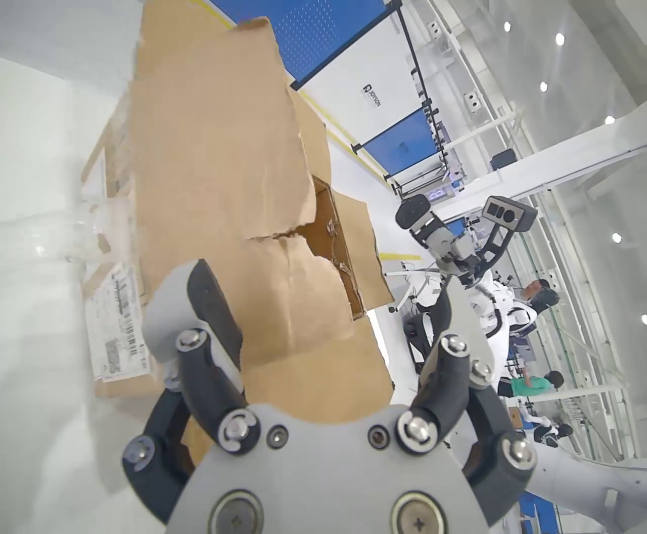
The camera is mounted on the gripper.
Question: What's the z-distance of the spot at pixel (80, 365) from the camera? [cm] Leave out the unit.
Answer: 22

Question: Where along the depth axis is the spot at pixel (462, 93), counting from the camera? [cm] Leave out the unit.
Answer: 675

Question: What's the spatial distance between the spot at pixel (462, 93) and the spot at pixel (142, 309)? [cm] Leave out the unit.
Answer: 925

